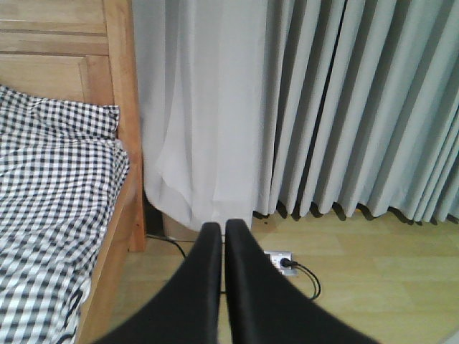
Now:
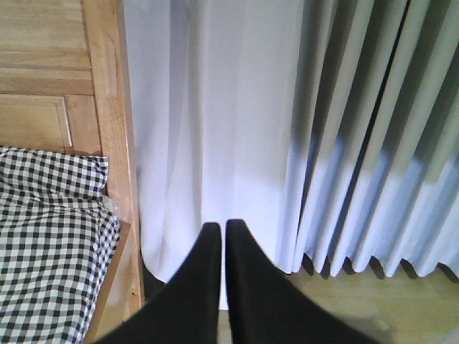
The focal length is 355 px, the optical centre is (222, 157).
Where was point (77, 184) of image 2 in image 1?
[96, 126]
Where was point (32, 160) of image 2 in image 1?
[61, 107]
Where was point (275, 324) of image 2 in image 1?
on the gripper
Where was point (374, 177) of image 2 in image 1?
[332, 131]
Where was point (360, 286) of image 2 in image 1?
[325, 225]
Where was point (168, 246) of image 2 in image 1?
[165, 183]
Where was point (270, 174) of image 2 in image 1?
[246, 123]
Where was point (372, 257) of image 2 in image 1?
[334, 203]
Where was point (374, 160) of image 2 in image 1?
[331, 115]
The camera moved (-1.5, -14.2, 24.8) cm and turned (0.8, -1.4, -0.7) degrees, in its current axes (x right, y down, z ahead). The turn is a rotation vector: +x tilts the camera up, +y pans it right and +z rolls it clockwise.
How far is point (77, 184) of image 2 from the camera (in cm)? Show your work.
In image 1: (96, 126)
Lens distortion: small
With the camera's turn undone = (96, 126) rotated by (-0.8, 1.4, 0.7) degrees = (106, 130)
Disparity in y = 130 - 184 = -54 px
Pixels from centre = 130 - 157 = -27 px
Depth = (focal length * move down - pixels from centre * move ahead) / disparity = (355 * (-14.2) - (-27) * 24.8) / (-54) = (-5041 - (-669.6)) / (-54) = -4371.4 / (-54) = 81.0 cm
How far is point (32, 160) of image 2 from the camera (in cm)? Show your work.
In image 1: (61, 107)
Lens distortion: small
With the camera's turn undone = (61, 107) rotated by (-0.8, 1.4, 0.7) degrees = (72, 111)
Disparity in y = 111 - 160 = -49 px
Pixels from centre = 111 - 157 = -46 px
Depth = (focal length * move down - pixels from centre * move ahead) / disparity = (355 * (-14.2) - (-46) * 24.8) / (-49) = (-5041 - (-1140.8)) / (-49) = -3900.2 / (-49) = 79.6 cm
